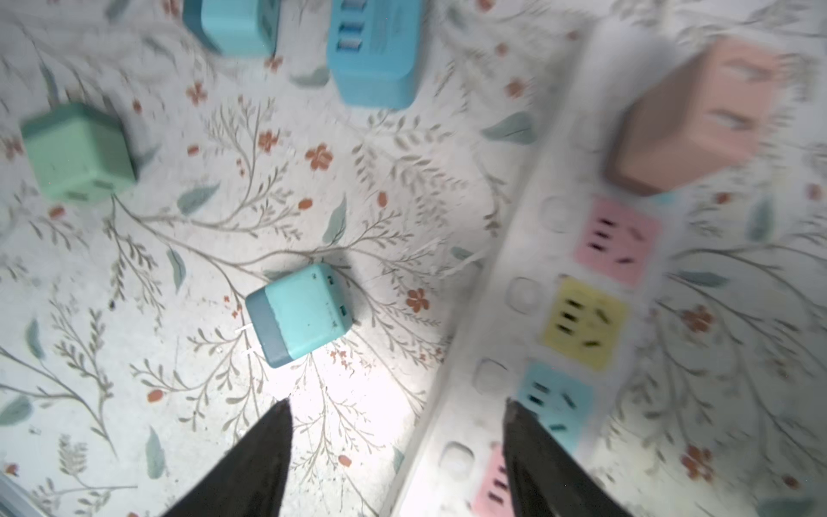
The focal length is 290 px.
Does the pink plug at 698,116 fall short of being as far from the camera as the white power strip?
yes

With equal real widths, which would appear narrower in the image: the pink plug at 698,116 or the green plug at 78,152?
the green plug

Should the camera swing right or left to carry the pink plug at 698,116 away from the centre of the view?
left

If this photo were mirrored by mistake, on which side of the teal plug at 297,313 would the pink plug at 698,116 appear, left or right?
left

Which horizontal direction in the camera image points from the teal plug at 297,313 toward the green plug at 78,152: left or right?
left

Answer true or false: the white power strip is to the right of the green plug at 78,152.
true

